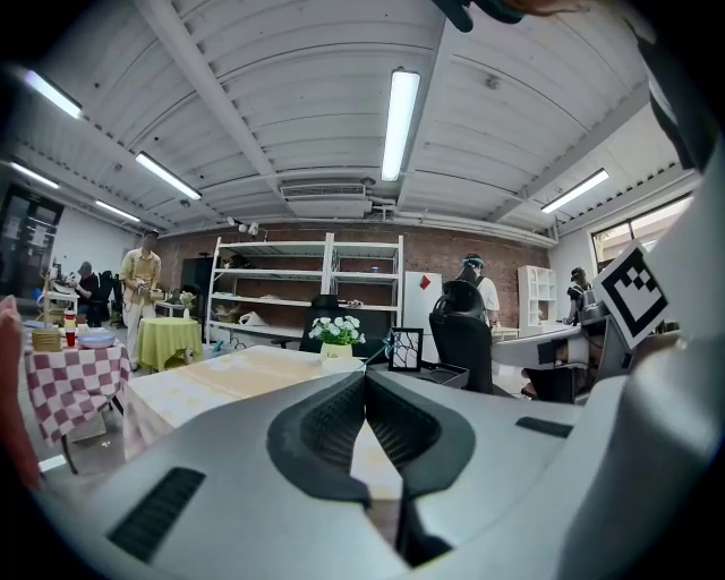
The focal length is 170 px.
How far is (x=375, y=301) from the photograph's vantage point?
8.989 ft

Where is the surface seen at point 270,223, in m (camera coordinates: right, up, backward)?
(-1.806, 1.283, -2.972)

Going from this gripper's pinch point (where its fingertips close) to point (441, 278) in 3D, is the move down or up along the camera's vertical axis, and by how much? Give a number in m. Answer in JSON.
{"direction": "up", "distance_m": 0.209}

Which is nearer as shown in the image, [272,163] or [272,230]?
[272,163]

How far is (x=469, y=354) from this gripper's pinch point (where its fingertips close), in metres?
0.703

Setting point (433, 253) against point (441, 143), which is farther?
point (433, 253)

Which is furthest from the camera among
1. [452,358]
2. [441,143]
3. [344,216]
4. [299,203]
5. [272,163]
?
[344,216]

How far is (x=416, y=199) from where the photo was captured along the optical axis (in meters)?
2.672

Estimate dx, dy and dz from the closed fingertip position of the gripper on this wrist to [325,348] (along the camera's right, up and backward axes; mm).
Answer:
(-146, -164, -494)

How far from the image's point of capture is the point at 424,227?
2926 millimetres

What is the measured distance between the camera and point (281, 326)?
2.493m

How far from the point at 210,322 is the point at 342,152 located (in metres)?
3.125

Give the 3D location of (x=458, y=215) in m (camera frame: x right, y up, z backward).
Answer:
(1.851, 1.438, -2.930)

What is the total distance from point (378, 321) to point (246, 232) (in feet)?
8.466

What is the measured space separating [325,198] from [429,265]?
2035 millimetres

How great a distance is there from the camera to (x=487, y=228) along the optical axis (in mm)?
2576

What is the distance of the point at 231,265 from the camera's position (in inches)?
90.91

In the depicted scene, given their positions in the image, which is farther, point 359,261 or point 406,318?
point 359,261

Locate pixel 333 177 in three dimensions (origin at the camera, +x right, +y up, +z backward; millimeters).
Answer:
(-437, 1671, -2256)

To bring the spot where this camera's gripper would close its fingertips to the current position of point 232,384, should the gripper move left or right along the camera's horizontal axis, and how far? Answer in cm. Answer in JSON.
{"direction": "left", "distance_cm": 33.4}

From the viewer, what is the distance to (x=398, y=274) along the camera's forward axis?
2.181 m

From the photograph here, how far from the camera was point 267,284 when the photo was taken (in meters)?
2.735

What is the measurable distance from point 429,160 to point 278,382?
2.600 m

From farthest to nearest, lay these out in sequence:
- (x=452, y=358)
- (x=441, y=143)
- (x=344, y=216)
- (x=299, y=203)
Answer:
(x=344, y=216) → (x=299, y=203) → (x=441, y=143) → (x=452, y=358)

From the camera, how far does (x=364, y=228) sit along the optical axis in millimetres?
2933

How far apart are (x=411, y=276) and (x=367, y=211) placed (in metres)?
1.325

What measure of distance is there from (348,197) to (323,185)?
412 mm
